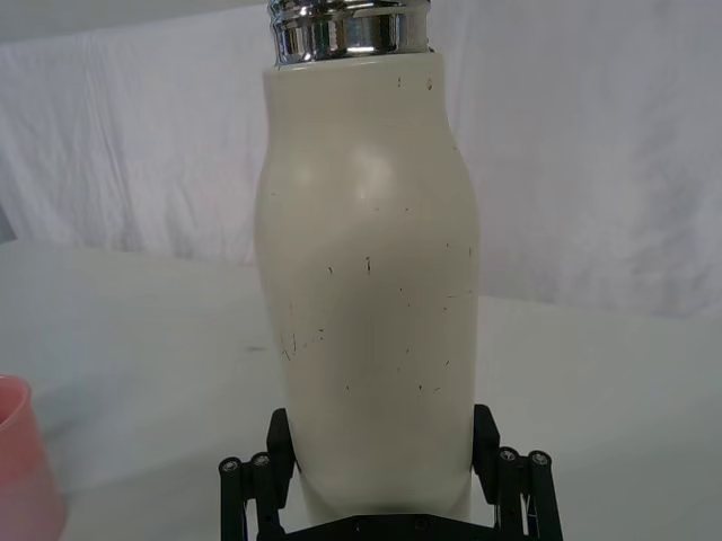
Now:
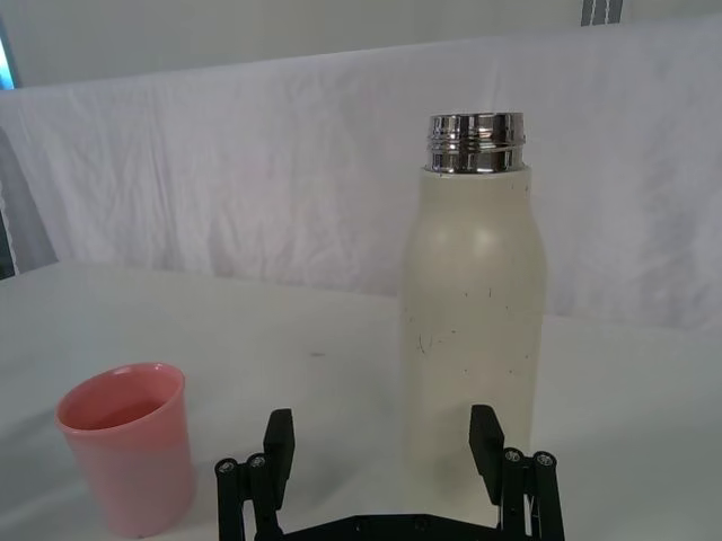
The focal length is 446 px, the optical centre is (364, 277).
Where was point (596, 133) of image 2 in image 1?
[585, 89]
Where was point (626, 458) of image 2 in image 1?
[595, 487]
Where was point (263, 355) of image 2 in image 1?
[195, 349]
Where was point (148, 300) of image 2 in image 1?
[91, 283]
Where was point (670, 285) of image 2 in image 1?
[668, 268]
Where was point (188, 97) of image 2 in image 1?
[133, 56]
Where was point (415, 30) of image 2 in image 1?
out of view
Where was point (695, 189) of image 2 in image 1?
[700, 156]
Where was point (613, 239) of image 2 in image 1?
[603, 215]
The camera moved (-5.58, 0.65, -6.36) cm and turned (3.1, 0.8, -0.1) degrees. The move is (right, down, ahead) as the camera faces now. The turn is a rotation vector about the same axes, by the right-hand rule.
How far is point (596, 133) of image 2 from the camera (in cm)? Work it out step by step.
Same point in image 1: (585, 89)
Lens distortion: small
Corrected for the turn = (585, 89) rotated by (-3.1, -0.8, 0.1) degrees = (573, 118)
Parallax in x = 573 - 596 = -23 px
Pixels from centre = 573 - 364 = 209 px
Depth = (focal length × move right - pixels from centre × move ahead) / parallax = (446 × (-5.58) - 209 × (-6.36)) / (-23) = (-2488.68 - (-1329.24)) / (-23) = -1159.44 / (-23) = 50.4 cm
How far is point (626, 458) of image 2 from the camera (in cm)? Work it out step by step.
Same point in image 1: (595, 487)
Lens distortion: small
Corrected for the turn = (595, 487) rotated by (-3.1, -0.8, 0.1) degrees = (593, 516)
Parallax in y = 516 - 458 = 58 px
Pixels from centre = 516 - 277 = 239 px
Depth = (focal length × move down - pixels from centre × move ahead) / parallax = (446 × 0.65 - 239 × (-6.36)) / 58 = (289.9 - (-1520.04)) / 58 = 1809.94 / 58 = 31.2 cm
